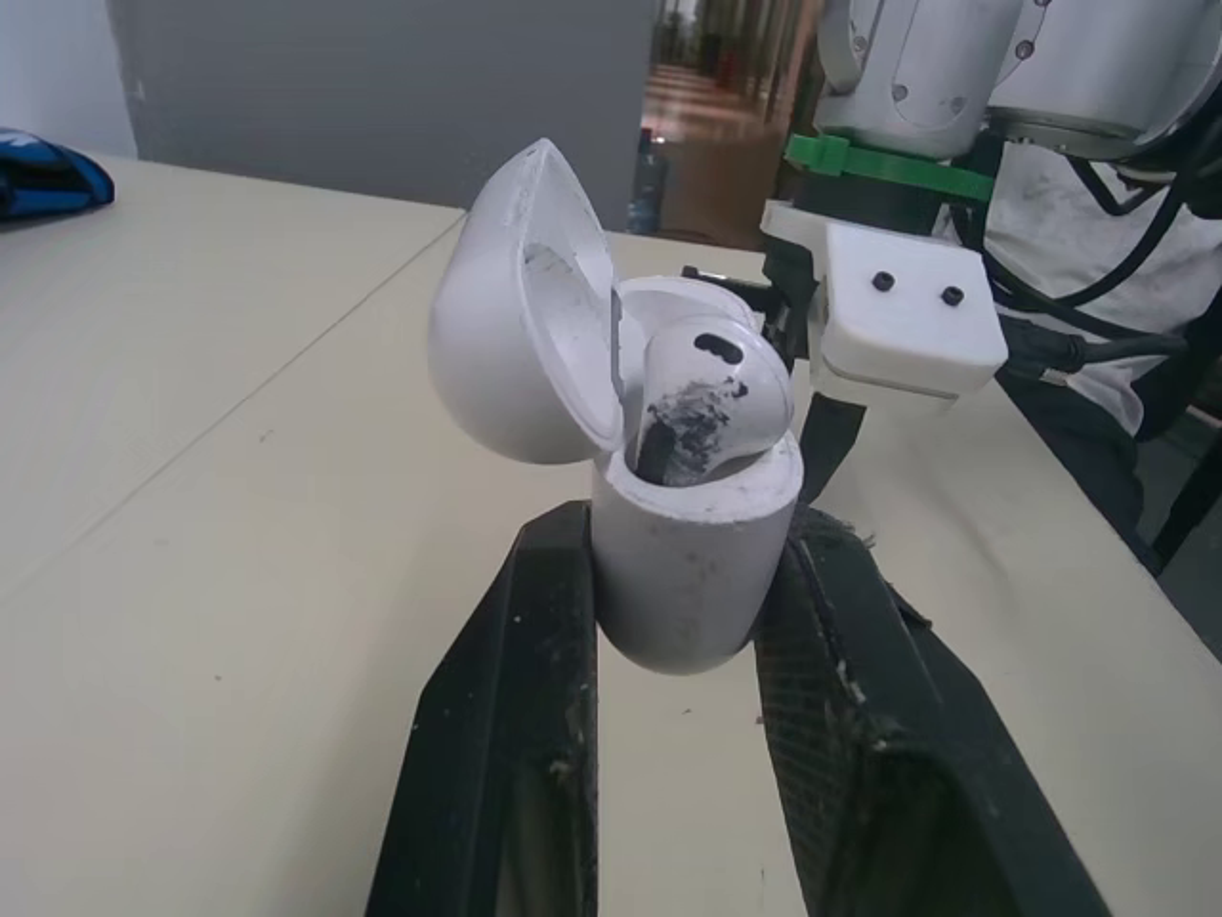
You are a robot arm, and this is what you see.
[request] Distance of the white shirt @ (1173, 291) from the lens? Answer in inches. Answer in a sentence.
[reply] Measured from the camera, the white shirt @ (1173, 291) is 36.4 inches away.
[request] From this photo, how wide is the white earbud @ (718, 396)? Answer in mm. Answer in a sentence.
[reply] From the image, the width of the white earbud @ (718, 396) is estimated at 14 millimeters.
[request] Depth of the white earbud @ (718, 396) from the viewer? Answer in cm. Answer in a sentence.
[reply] Along the camera's viewing axis, the white earbud @ (718, 396) is 6.7 centimeters out.
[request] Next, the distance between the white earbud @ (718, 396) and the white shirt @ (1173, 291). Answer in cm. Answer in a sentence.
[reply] The real-world distance between the white earbud @ (718, 396) and the white shirt @ (1173, 291) is approximately 111.8 centimeters.
